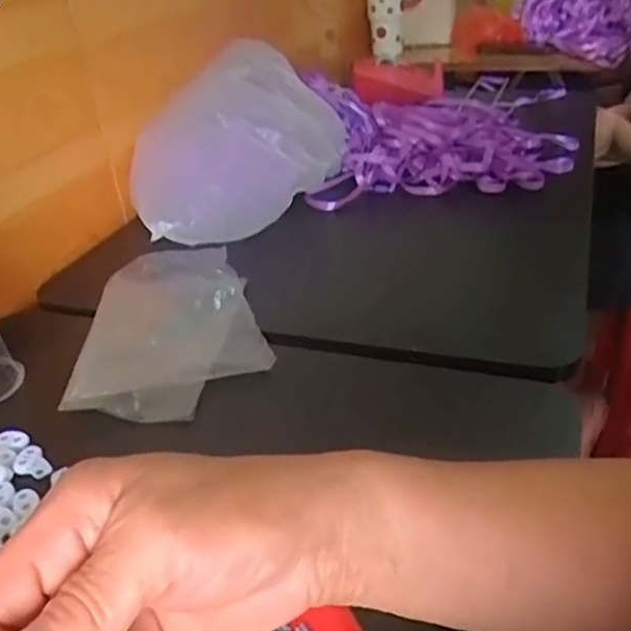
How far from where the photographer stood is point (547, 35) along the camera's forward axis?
4.705ft

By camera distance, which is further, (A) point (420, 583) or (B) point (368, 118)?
(B) point (368, 118)

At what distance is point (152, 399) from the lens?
481 millimetres

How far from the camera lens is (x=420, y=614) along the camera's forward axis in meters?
0.270

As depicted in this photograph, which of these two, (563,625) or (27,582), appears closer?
(27,582)

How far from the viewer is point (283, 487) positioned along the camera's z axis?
0.236 meters

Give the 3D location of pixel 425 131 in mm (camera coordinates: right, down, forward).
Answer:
(131, -220, 806)

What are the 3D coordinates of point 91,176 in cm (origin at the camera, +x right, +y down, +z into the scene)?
(-24.2, -15.0, 73.8)

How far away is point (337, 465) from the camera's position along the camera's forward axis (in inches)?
10.00

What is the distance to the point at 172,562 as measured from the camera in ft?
0.672

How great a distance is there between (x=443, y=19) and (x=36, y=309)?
3.556 feet

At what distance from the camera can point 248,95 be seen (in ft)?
2.454

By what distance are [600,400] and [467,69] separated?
0.794 metres

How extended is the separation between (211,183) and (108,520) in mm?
504

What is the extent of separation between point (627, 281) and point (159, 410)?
0.870 metres

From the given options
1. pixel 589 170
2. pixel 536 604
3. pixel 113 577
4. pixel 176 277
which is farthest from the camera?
pixel 589 170

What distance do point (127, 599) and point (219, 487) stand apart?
4.2 cm

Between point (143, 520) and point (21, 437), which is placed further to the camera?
point (21, 437)

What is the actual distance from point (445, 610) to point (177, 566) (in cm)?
12.4

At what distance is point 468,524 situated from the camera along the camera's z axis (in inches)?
10.53

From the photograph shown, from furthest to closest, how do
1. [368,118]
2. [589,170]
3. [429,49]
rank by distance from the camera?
1. [429,49]
2. [368,118]
3. [589,170]

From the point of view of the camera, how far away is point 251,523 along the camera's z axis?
21.5cm

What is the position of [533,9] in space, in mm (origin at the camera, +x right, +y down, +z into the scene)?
(433, -608, 1344)
